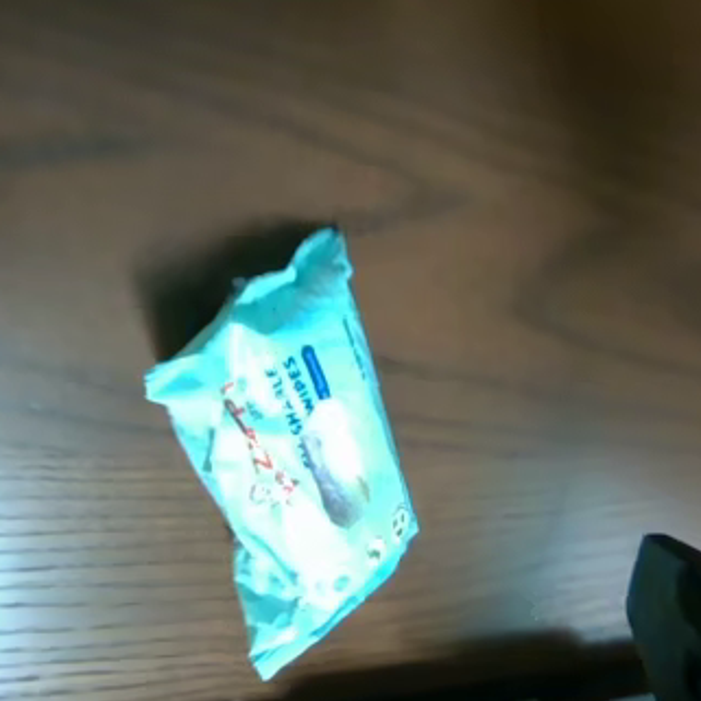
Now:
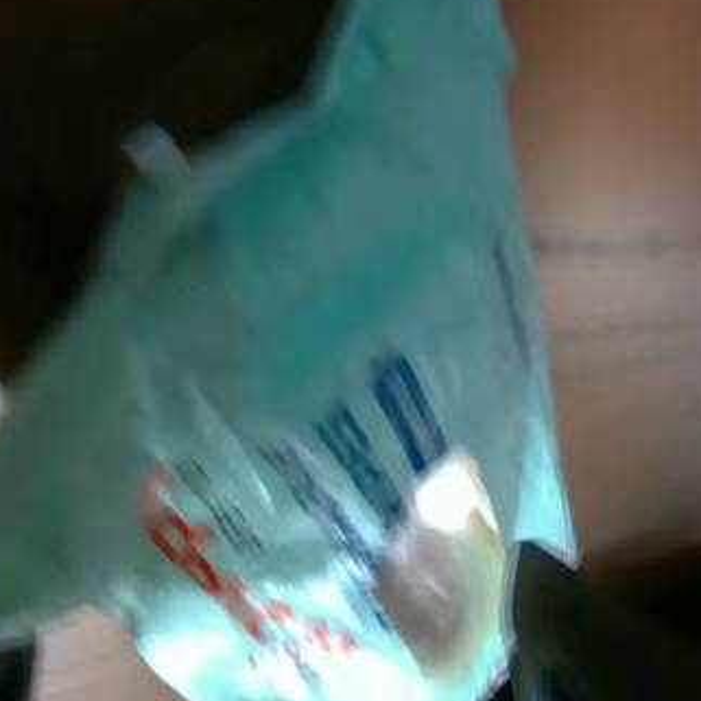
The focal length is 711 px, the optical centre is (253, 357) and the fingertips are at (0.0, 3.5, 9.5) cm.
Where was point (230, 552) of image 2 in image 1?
[250, 418]
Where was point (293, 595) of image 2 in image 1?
[272, 442]
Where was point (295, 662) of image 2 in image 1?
[270, 500]
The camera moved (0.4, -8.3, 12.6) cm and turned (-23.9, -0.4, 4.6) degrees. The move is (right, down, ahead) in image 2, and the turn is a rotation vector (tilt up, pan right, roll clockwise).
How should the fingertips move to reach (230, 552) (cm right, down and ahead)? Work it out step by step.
In image 1: (250, 418)
Lens distortion: small
Without the rotation = (250, 418) rotated by (23.9, 0.4, -4.6) degrees = (248, 112)
Disparity in y = 112 - 552 = -440 px
Pixels from centre = 112 - 357 = -245 px
Depth = (focal length * move down - pixels from centre * move ahead) / disparity = (711 * (-8.3) - (-245) * 12.6) / (-440) = (-5901.3 - (-3087)) / (-440) = -2814.3 / (-440) = 6.4 cm
Right of the camera = (x - centre x) * depth / focal length = (230 - 253) * 6.4 / 711 = -0.2 cm
Down from the camera = (y - centre y) * depth / focal length = (552 - 357) * 6.4 / 711 = 1.8 cm
Offset = (right, down, depth) - fingertips = (-0.2, 1.8, 6.4) - (0.0, 3.5, 9.5) = (-0.2, -1.7, -3.1) cm
Between the fingers? no
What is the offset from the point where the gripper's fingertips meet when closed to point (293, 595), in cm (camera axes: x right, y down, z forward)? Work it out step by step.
In image 1: (272, 442)
Lens distortion: small
Without the rotation = (272, 442) rotated by (23.9, 0.4, -4.6) degrees = (273, 137)
Disparity in y = 137 - 595 = -458 px
Pixels from centre = 137 - 357 = -220 px
Depth = (focal length * move down - pixels from centre * move ahead) / disparity = (711 * (-8.3) - (-220) * 12.6) / (-458) = (-5901.3 - (-2772)) / (-458) = -3129.3 / (-458) = 6.8 cm
Right of the camera = (x - centre x) * depth / focal length = (293 - 253) * 6.8 / 711 = 0.4 cm
Down from the camera = (y - centre y) * depth / focal length = (595 - 357) * 6.8 / 711 = 2.3 cm
Offset = (right, down, depth) - fingertips = (0.4, 2.3, 6.8) - (0.0, 3.5, 9.5) = (0.4, -1.2, -2.7) cm
Between the fingers? no
